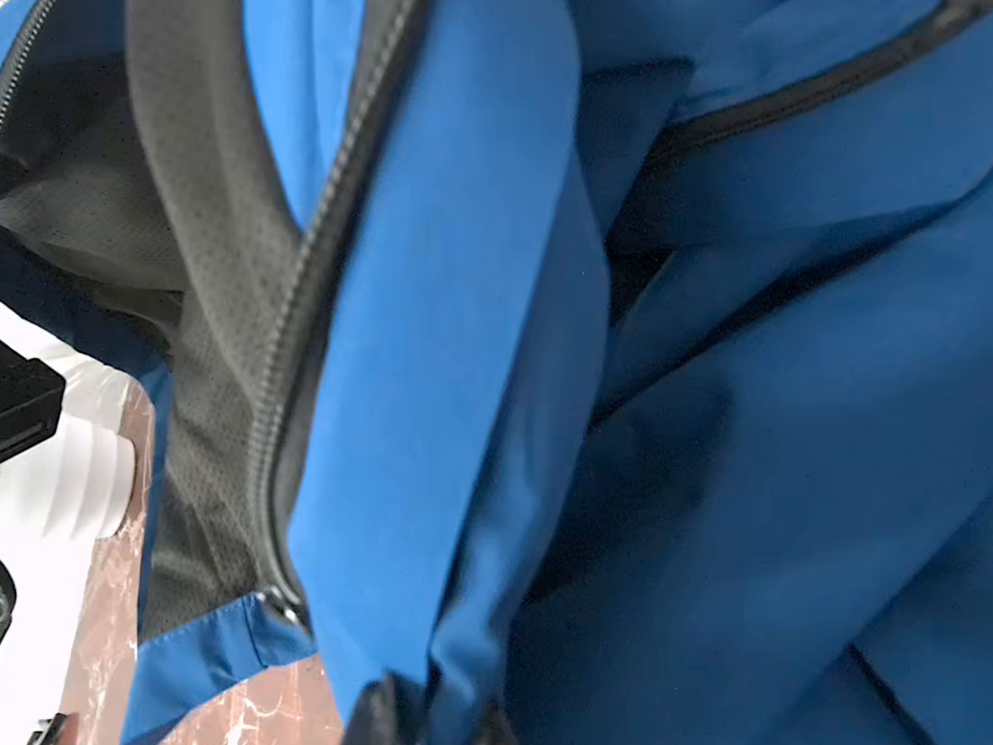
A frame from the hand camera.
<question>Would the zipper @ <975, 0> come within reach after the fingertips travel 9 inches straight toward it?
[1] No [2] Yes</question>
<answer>2</answer>
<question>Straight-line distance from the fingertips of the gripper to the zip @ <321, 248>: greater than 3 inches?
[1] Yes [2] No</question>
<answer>2</answer>
